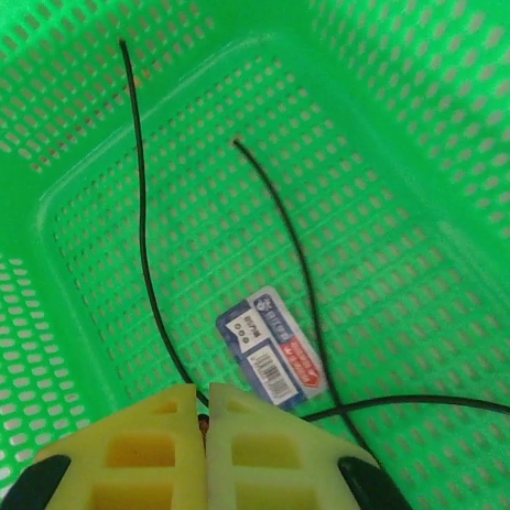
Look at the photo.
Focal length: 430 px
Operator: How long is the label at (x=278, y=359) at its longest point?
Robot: Somewhere around 0.053m.
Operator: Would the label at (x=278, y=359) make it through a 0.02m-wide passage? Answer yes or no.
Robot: no
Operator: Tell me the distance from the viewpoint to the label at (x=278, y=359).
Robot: The label at (x=278, y=359) sits about 0.204m away.
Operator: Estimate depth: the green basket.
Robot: Depth: 0.189m.
